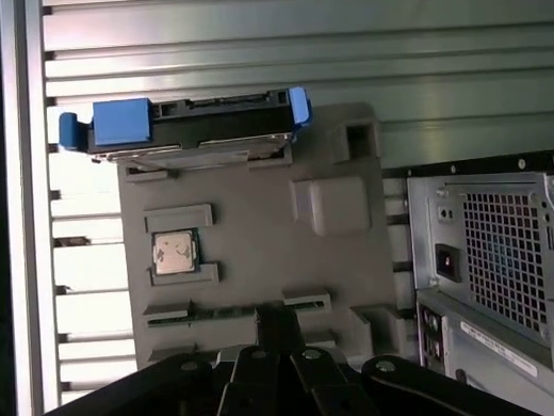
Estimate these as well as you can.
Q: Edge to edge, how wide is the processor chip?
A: approx. 33 mm
